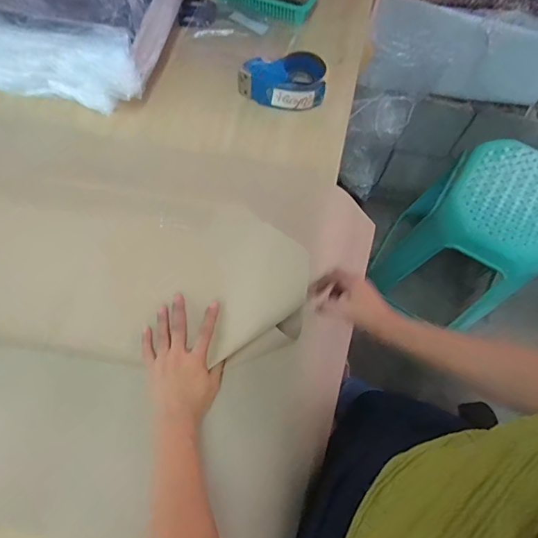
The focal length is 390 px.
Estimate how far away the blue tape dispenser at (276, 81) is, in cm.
72.6
